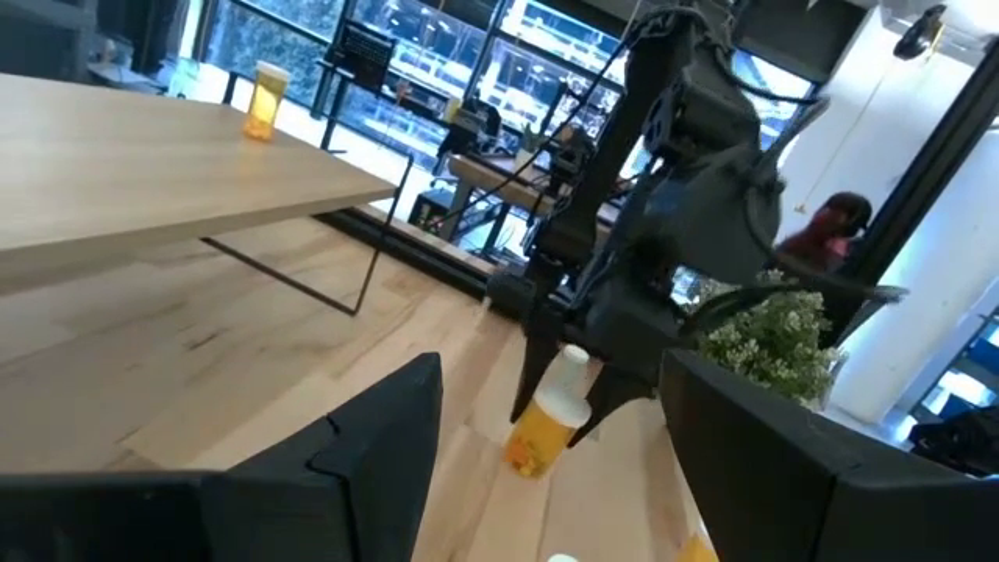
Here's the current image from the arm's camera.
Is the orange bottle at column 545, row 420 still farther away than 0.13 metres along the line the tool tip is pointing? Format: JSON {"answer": true}
